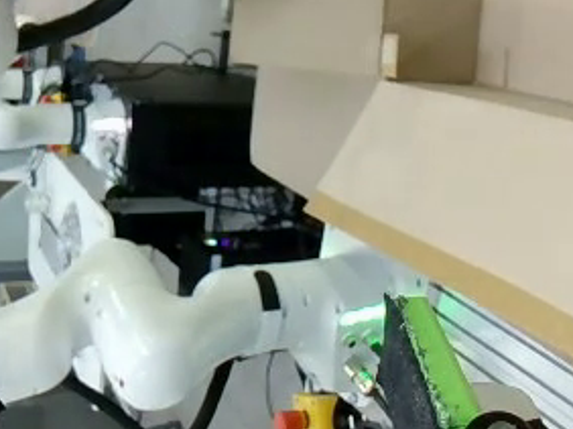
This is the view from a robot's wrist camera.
Question: Guess how far pixel [137, 281] is from the lens. Roughly is fine.
Answer: 82 cm.

Question: Estimate the camera's range to pixel [246, 102]. Roughly is fine.
Answer: 207 cm.

Question: Can you tell how far pixel [277, 238] is from the camera? Roughly is fine.
Answer: 233 cm.

Question: Please tell me the depth of pixel [385, 116] as seen from the camera. Roughly is fine.
Answer: 56 cm.

Question: How far does the camera sit from pixel [317, 137]? Roughly is fine.
Answer: 87 cm.

Question: How far does the camera sit from pixel [118, 369]? Roughly is fine.
Answer: 76 cm.

Question: How far into the scene is pixel [415, 112], counting from the camera? Roughly is fine.
Answer: 53 cm.

